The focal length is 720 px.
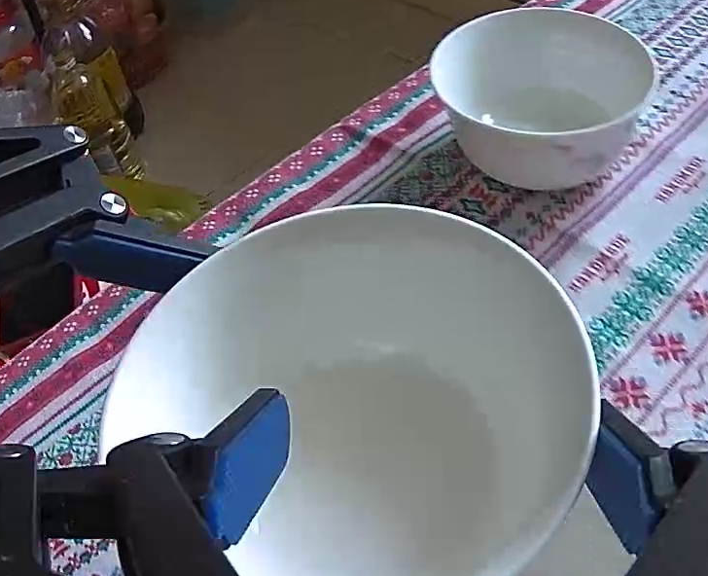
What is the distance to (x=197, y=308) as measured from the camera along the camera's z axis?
0.164 meters

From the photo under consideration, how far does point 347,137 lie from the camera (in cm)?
39.3

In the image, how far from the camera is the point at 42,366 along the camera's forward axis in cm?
32.4

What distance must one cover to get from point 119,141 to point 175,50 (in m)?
0.453

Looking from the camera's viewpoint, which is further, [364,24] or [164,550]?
[364,24]

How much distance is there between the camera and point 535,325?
0.147 meters

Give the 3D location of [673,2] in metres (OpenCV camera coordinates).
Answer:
(0.213, -0.193, 0.428)

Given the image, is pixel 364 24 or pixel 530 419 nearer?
pixel 530 419

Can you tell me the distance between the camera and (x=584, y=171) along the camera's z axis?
314 mm

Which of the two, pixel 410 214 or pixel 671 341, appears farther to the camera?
pixel 671 341

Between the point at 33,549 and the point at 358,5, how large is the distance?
1.617 meters

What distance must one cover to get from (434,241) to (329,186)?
215 mm

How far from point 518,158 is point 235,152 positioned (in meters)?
1.041

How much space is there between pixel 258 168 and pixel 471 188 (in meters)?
0.936

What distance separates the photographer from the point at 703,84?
374 millimetres

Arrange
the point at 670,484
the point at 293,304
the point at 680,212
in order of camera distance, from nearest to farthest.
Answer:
the point at 670,484
the point at 293,304
the point at 680,212

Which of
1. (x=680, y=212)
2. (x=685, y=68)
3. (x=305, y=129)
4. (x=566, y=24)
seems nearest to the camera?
(x=680, y=212)

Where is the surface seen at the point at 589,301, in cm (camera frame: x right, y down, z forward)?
(9.9, 0.6, 29.6)

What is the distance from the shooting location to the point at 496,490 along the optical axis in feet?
0.468

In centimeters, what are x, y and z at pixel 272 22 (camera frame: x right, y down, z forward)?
(-19.3, -59.5, 156.0)

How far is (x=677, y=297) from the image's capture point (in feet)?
0.944

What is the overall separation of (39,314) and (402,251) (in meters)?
0.426

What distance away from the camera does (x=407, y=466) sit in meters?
0.157
